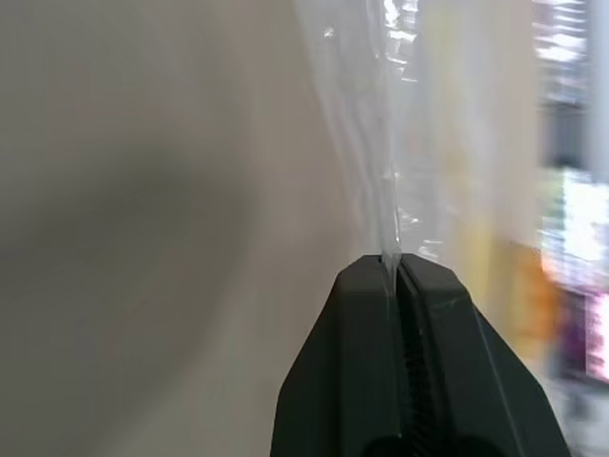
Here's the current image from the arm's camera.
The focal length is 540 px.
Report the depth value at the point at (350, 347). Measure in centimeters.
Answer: 6.7 cm
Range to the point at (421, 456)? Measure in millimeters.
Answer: 62 mm
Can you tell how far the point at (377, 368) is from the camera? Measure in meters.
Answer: 0.064 m
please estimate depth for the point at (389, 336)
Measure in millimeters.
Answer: 69 mm
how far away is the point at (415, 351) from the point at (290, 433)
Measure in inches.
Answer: 0.7 in
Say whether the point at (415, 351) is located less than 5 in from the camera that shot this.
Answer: Yes
